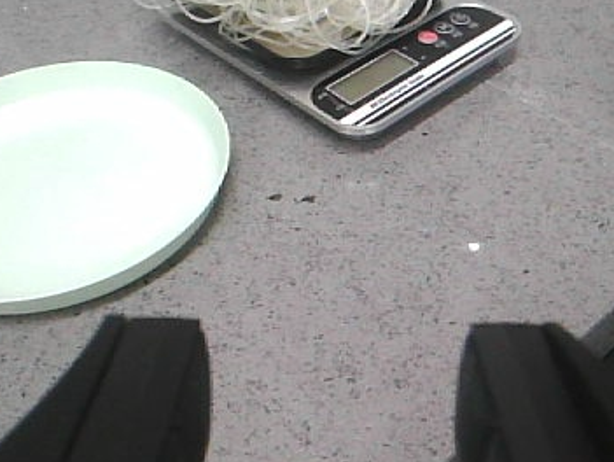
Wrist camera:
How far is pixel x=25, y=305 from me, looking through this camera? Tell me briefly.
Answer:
Pixel x=25, y=305 sits about 37.9 cm away.
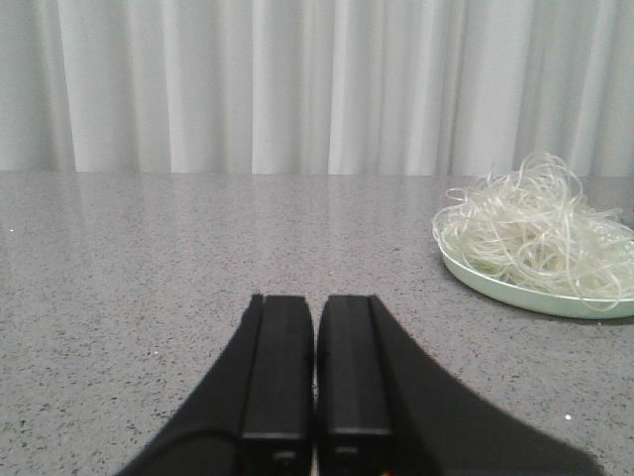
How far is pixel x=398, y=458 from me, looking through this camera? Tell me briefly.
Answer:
Pixel x=398, y=458 sits about 7.3 cm away.
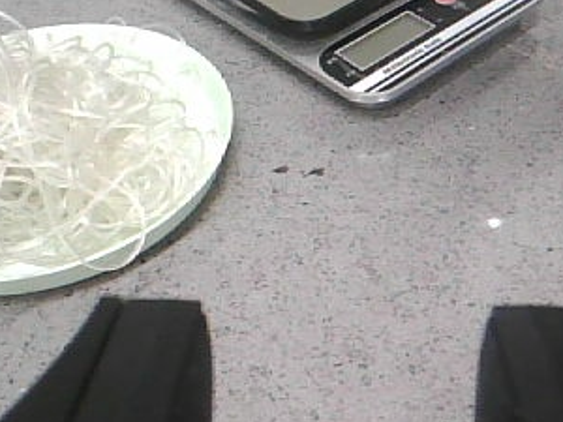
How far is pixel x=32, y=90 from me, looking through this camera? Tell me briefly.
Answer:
Pixel x=32, y=90 sits about 38.1 cm away.
